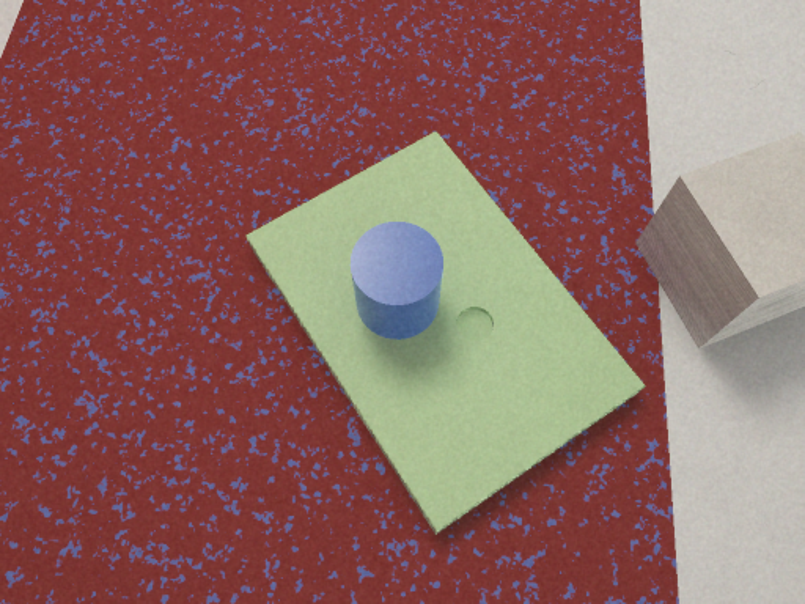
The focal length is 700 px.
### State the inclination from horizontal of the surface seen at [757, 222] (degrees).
0 deg

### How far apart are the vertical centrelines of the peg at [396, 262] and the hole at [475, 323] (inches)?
1.3 inches

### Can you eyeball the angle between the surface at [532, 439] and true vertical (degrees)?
90 deg

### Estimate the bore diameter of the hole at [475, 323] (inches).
0.6 inches

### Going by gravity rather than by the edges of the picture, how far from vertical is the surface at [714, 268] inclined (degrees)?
0 deg

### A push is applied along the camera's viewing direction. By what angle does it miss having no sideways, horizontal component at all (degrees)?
23 deg

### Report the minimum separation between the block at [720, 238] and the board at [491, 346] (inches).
1.4 inches

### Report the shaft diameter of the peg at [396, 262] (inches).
1.4 inches

